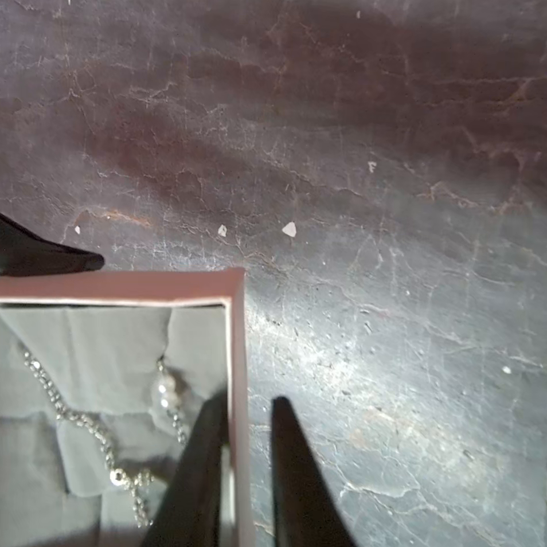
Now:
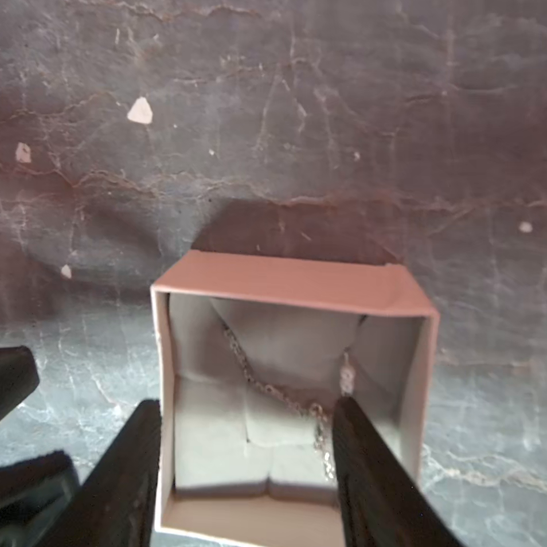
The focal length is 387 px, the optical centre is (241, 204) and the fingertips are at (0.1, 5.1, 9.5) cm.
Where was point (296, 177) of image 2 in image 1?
[369, 293]
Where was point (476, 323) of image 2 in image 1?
[464, 418]
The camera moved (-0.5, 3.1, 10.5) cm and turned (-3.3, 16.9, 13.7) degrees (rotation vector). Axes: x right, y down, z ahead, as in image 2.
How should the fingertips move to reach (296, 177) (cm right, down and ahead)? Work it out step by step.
In image 1: (369, 293)
Lens distortion: small, but non-square pixels can throw off triangulation
Depth by eye ~ 12.6 cm
Right of the camera = (x - centre x) * depth / focal length = (296 - 241) * 12.6 / 387 = 1.8 cm
Down from the camera = (y - centre y) * depth / focal length = (177 - 204) * 12.6 / 387 = -0.9 cm
Offset = (right, down, depth) - fingertips = (1.8, -0.9, 12.6) - (0.1, 5.1, 9.5) = (1.7, -6.0, 3.1) cm
Is that point where the fingertips would close? no
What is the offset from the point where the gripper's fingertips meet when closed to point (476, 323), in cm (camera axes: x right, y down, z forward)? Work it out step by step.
In image 1: (464, 418)
Lens distortion: small
Without the rotation = (464, 418) rotated by (3.3, -16.9, -13.7) degrees = (362, 329)
Parallax in x = 362 - 476 = -114 px
Pixels from centre = 362 - 241 = 121 px
Depth = (focal length * move right - pixels from centre * move ahead) / parallax = (387 * (-0.5) - 121 * 10.5) / (-114) = (-193.5 - 1270.5) / (-114) = -1464 / (-114) = 12.8 cm
Right of the camera ~ 7.8 cm
Down from the camera ~ 3.7 cm
Offset = (right, down, depth) - fingertips = (7.8, 3.7, 12.8) - (0.1, 5.1, 9.5) = (7.7, -1.4, 3.3) cm
Is that point where the fingertips would close? no
